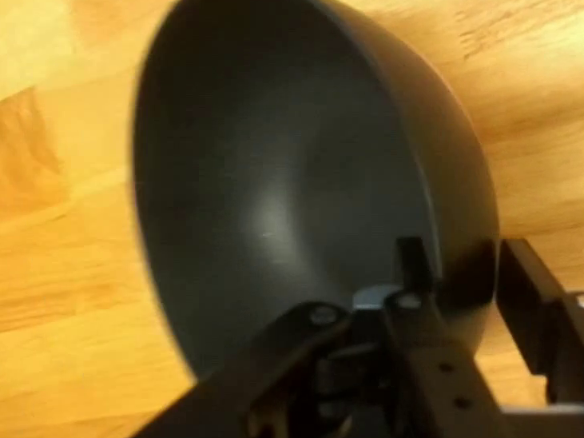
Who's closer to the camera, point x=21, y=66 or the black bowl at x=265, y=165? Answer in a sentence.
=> The black bowl at x=265, y=165 sits closer.
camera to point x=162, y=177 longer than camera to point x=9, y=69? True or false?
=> False
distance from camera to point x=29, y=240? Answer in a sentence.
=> Point x=29, y=240 sits about 44.0cm away.
